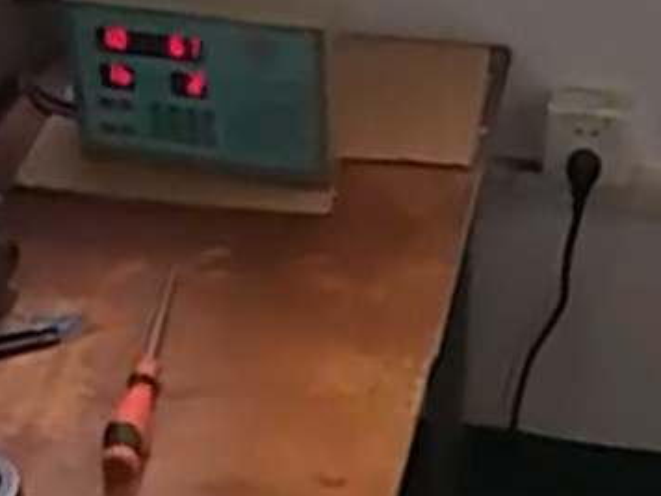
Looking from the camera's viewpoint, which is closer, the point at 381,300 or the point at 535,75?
the point at 381,300

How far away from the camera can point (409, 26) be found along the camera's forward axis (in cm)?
140.6

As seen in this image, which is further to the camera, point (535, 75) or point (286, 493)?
point (535, 75)

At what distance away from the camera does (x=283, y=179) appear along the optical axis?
1133 mm

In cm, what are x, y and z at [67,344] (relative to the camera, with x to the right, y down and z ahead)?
(-19.1, 7.0, 102.0)

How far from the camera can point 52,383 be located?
3.233ft

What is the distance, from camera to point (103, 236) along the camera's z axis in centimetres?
112.4

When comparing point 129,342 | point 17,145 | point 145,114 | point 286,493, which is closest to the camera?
point 286,493

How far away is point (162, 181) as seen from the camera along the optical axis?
3.840 ft

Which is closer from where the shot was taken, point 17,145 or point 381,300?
point 381,300

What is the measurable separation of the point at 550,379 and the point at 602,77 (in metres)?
0.49

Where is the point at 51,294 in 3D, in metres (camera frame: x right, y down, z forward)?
(-0.215, 0.036, 1.076)

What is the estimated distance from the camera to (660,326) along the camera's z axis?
5.193 feet

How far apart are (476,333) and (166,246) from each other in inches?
21.74

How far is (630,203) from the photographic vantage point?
144.2 cm

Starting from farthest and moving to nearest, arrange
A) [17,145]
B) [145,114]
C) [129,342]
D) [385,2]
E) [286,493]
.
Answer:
[385,2], [17,145], [145,114], [129,342], [286,493]

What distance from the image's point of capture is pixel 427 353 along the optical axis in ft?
3.25

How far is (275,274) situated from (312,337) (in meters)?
0.09

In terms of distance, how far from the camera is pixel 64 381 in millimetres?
987

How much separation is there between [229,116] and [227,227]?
90mm

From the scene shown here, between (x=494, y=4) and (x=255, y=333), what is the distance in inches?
19.46

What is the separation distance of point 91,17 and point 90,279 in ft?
0.70

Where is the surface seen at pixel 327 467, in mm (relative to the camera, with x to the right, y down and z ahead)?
(-2, 144, 923)
